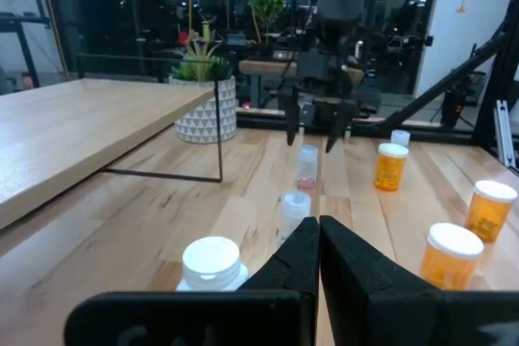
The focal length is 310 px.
Looking through the camera, the white bottle seen at column 215, row 272 is about 20.2 centimetres away.
The white cap seen at column 453, row 239 lies roughly 21.4 centimetres from the fingertips.
The left-right offset of the white bottle seen at column 215, row 272 with respect to the end effector is 5.8 centimetres left.
